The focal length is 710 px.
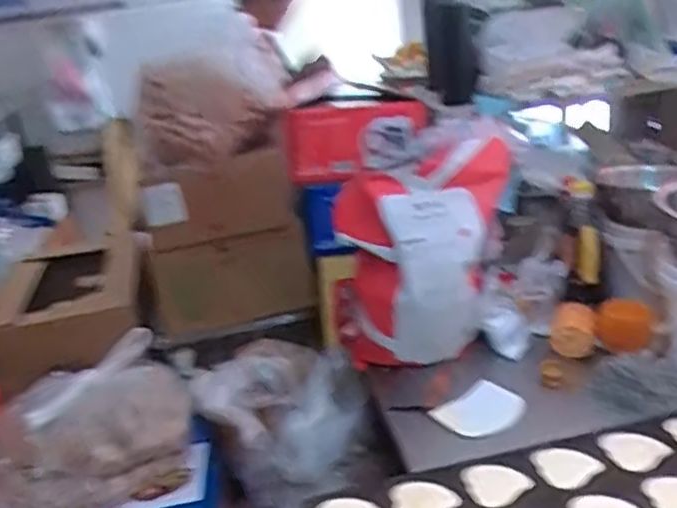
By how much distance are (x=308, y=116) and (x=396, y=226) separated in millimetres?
310

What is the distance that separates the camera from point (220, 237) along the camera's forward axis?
49.19 inches

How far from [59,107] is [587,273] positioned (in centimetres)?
151.7

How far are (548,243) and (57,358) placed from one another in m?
0.930

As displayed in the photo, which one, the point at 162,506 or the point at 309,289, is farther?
the point at 309,289

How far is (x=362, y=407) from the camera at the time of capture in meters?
1.227

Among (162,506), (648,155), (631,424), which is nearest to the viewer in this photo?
(631,424)

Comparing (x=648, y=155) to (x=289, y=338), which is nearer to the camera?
(x=289, y=338)

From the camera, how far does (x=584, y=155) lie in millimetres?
1586

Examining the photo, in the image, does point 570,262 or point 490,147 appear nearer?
point 490,147

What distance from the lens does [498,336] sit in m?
1.173

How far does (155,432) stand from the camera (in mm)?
1093

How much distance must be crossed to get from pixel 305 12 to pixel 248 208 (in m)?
1.748

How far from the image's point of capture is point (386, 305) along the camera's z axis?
113.8 cm

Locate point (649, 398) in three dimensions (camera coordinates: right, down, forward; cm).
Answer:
(44.4, 20.6, 102.0)

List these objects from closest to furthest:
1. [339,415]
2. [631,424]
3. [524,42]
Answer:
1. [631,424]
2. [339,415]
3. [524,42]

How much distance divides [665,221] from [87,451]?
92.7 cm

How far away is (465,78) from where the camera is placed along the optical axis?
134.1cm

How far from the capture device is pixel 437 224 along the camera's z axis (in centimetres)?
108.3

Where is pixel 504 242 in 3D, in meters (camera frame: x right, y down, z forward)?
(0.305, -0.021, 1.311)

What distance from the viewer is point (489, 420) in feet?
3.494

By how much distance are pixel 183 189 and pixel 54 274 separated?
0.475 metres

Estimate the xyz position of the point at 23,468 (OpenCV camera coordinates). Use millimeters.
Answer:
(-474, 323, 1075)
